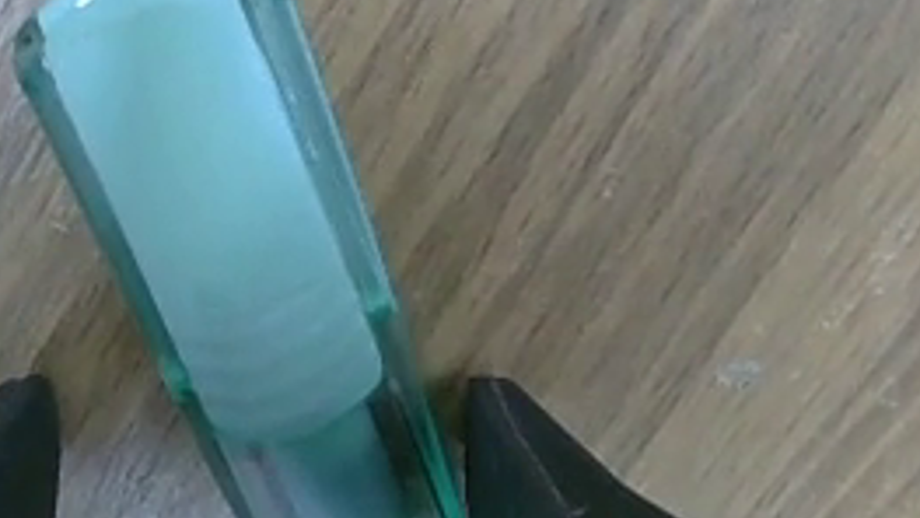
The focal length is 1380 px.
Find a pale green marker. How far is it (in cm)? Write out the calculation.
Position in the image: (229, 278)
Edges: (161, 376), (387, 267)
Apparent size = √((387 − 161)² + (376 − 267)²) = 251 px
Physical size ≈ 2.6 cm
Distance from the camera = focal length × physical size ÷ apparent size = 1380 × 2.6 ÷ 251 = 14.3 cm
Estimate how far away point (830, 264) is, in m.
0.146
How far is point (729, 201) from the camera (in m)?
0.144
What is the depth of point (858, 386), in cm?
15.0
